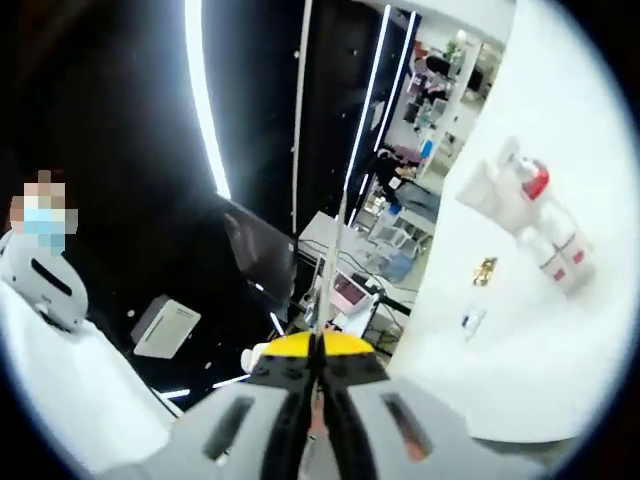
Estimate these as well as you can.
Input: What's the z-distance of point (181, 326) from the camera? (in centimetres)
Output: 223 cm
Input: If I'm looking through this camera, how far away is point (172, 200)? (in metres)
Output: 1.71 m
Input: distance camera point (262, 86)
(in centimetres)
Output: 189 cm
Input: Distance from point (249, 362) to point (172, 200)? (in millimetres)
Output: 2089 mm
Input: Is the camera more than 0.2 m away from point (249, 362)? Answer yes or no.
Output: yes
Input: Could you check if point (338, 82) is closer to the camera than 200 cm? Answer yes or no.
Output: no
